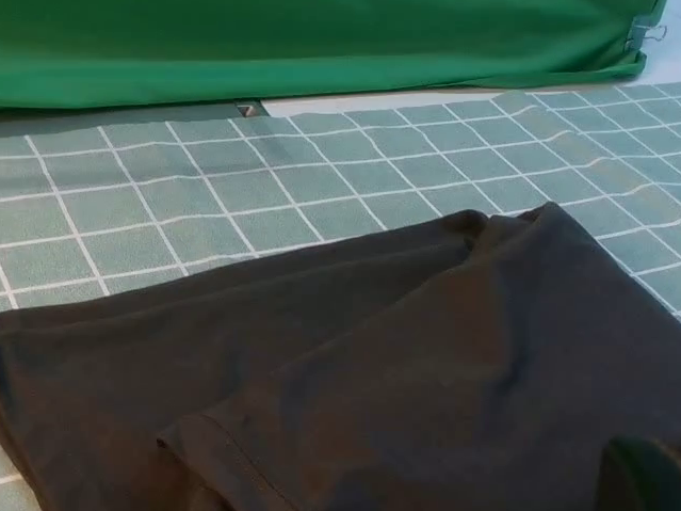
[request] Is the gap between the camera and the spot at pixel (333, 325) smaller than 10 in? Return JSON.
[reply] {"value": false}
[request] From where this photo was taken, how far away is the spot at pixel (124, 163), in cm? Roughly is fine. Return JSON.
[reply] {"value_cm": 61}
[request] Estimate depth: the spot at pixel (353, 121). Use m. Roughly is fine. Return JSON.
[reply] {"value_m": 0.72}
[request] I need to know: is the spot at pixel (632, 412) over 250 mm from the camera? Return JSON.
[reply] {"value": true}
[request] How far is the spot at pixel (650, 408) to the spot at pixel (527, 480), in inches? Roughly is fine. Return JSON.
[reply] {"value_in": 4}
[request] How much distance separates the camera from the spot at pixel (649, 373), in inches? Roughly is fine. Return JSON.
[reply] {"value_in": 21}
